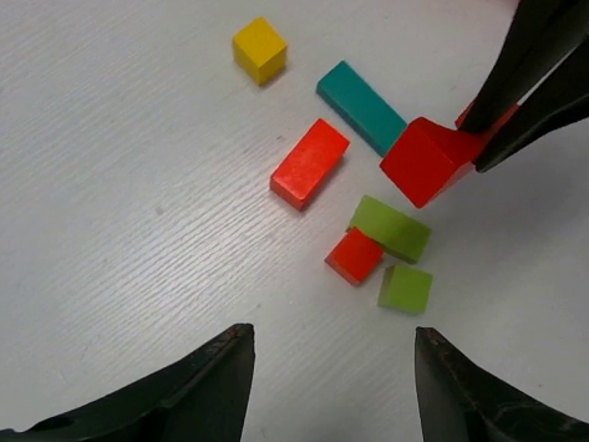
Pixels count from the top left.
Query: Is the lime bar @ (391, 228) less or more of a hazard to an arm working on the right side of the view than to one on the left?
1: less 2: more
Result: 2
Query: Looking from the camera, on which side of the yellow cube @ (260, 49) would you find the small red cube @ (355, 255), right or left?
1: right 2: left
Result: 1
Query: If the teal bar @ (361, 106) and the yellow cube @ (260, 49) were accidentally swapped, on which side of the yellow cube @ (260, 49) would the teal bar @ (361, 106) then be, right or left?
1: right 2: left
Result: 2
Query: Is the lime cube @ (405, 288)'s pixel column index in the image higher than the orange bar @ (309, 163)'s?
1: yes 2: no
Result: 1
